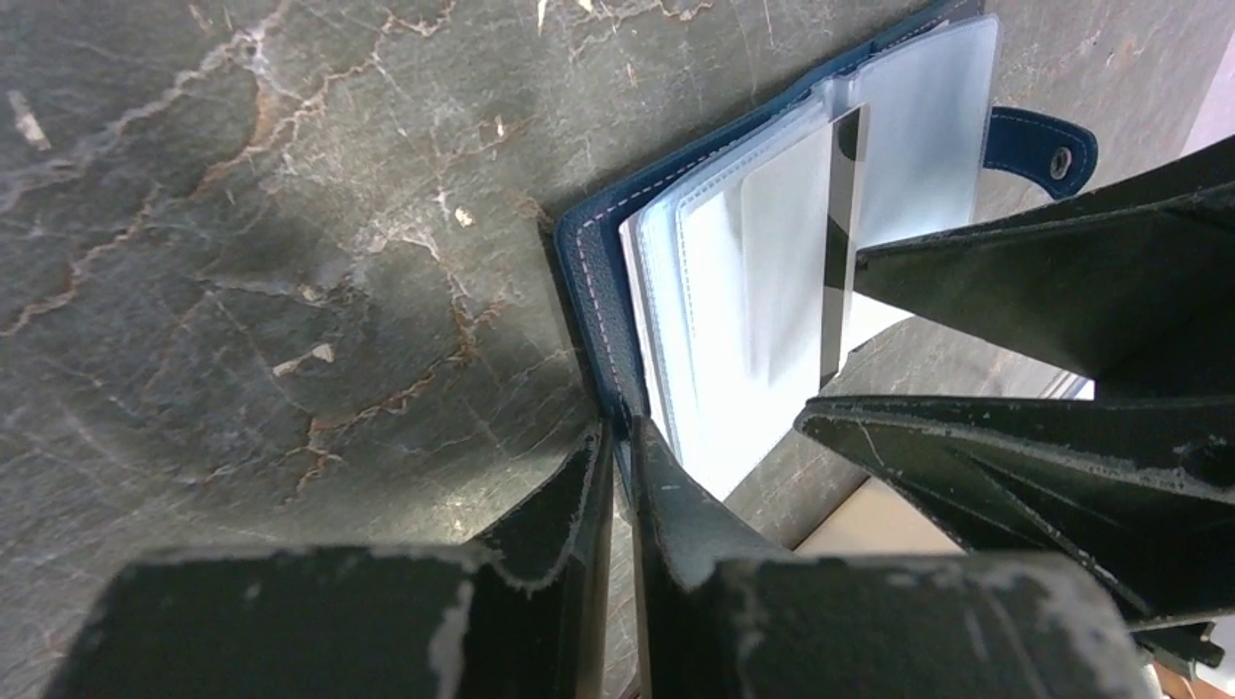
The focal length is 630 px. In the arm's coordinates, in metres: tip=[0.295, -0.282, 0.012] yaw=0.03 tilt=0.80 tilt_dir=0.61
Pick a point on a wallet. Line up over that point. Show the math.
Wallet: pixel (739, 181)
Going straight down, the gripper lands at: (607, 422)
Offset right in the image ~ 0.028 m
Offset up in the image ~ 0.056 m
Image right, in the arm's axes = (cos(yaw), sin(yaw)) = (cos(0.03), sin(0.03)) = (1.000, 0.030)
Image up, in the arm's axes = (-sin(yaw), cos(yaw)) = (-0.030, 1.000)
Move = offset right * image right + offset up * image up = 0.028 * (1.000, 0.030) + 0.056 * (-0.030, 1.000) = (0.026, 0.057) m
New position = tip + move = (0.295, -0.282) + (0.026, 0.057) = (0.321, -0.225) m
Distance to move = sqrt(0.026**2 + 0.057**2) = 0.063 m
Already lined up (within 0.02 m)? 0.063 >= 0.02, so no
